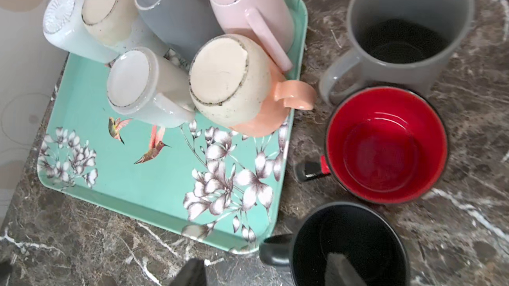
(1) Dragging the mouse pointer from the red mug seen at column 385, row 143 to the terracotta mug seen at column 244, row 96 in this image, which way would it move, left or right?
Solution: Left.
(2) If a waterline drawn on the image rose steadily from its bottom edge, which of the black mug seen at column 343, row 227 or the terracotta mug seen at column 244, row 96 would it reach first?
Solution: The black mug.
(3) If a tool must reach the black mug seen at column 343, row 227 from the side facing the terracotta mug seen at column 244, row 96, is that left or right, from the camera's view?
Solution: Left.
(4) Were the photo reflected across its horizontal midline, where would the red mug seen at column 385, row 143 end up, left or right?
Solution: Right.
